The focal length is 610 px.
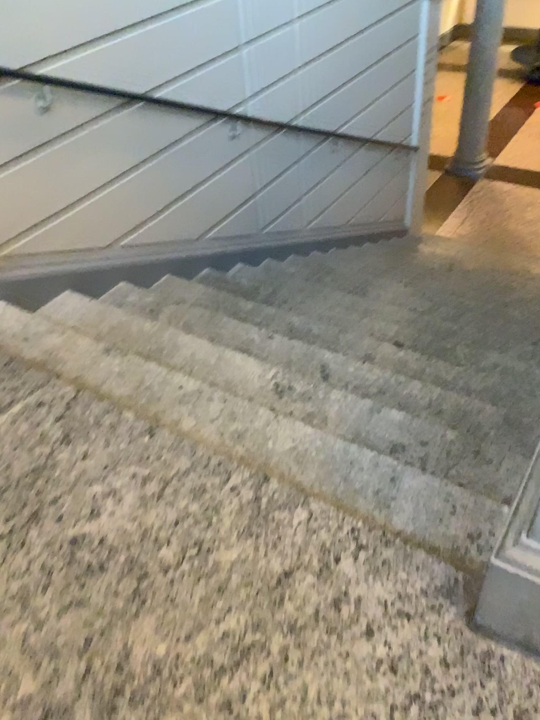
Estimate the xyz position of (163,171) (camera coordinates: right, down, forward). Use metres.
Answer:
(-0.58, -1.03, 3.34)

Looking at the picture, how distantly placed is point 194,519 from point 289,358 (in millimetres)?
1188

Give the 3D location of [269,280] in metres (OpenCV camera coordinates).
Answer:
(0.00, -0.50, 3.90)

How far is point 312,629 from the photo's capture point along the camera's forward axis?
1322 mm

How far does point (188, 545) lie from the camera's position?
150 centimetres

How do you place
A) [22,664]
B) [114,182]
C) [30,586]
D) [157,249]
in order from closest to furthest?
[22,664], [30,586], [114,182], [157,249]

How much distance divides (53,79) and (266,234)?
2082 mm

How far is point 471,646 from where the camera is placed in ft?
4.15

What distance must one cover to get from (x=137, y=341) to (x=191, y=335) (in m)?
0.26

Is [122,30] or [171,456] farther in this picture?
[122,30]

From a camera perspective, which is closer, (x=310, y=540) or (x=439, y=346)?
(x=310, y=540)

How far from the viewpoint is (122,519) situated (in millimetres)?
1570

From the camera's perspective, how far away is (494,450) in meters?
2.09

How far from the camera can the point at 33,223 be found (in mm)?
2723

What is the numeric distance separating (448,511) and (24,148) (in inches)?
85.8

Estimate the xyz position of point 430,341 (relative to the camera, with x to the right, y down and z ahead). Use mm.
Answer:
(843, -97, 3213)

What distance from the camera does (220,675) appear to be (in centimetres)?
127

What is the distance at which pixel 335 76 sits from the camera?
4649 mm

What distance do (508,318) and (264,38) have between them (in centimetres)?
231

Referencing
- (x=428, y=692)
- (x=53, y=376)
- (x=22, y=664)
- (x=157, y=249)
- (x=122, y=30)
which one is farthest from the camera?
(x=157, y=249)

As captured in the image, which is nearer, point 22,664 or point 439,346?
point 22,664

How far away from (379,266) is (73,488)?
146 inches

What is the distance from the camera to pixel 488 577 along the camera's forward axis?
117 cm
